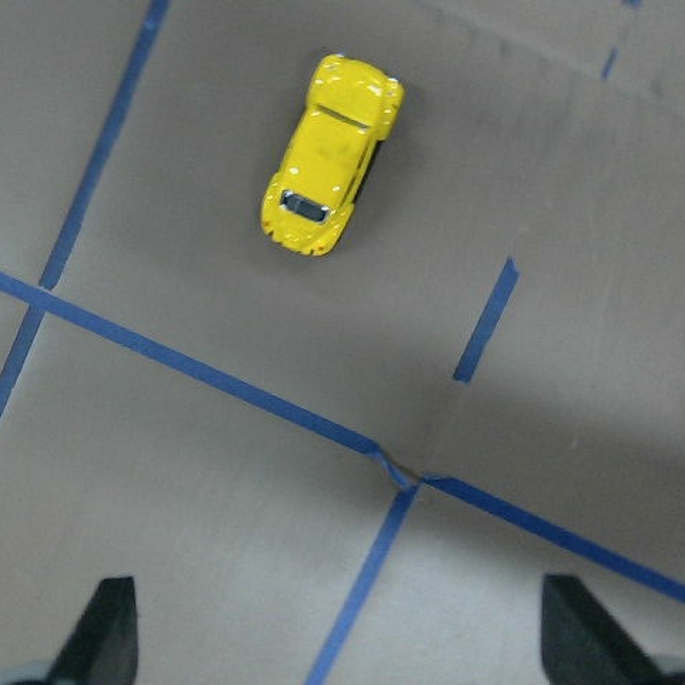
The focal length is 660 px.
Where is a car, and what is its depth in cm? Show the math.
Pixel: (348, 117)
Endpoints: (292, 249), (367, 65)
Size in pixels = √((367 − 292)² + (249 − 65)²) = 199 px
True size ≈ 10.6 cm
Distance = focal length × true size ÷ size in pixels = 660 × 10.6 ÷ 199 = 35.2 cm
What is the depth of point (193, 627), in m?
0.395
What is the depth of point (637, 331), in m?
0.376
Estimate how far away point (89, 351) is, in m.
0.388
